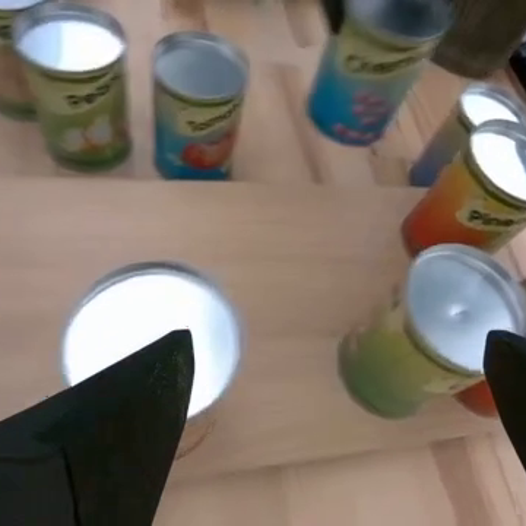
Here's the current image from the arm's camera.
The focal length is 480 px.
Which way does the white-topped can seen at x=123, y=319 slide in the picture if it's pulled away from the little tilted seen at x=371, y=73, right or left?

left

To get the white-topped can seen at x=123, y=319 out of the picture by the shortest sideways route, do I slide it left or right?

left

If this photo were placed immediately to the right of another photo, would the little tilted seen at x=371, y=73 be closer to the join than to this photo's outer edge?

no

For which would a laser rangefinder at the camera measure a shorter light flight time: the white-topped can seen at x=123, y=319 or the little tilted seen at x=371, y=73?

the white-topped can

